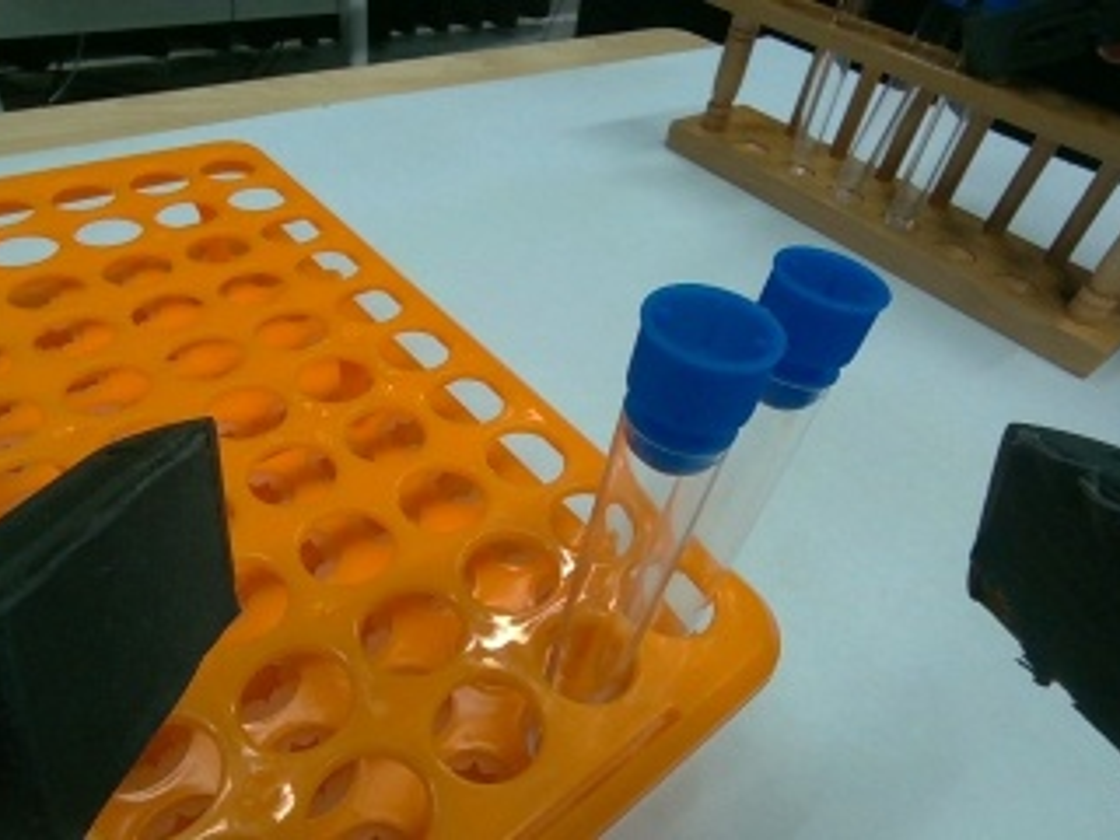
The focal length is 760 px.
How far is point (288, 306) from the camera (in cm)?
20.1
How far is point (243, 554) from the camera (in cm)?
14.4
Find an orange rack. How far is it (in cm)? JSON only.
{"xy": [92, 302], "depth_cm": 19.3}
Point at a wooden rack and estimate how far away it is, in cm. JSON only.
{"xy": [1062, 306], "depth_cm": 32.4}
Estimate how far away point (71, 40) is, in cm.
176.8
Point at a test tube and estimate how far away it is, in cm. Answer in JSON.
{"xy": [712, 341], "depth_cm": 8.8}
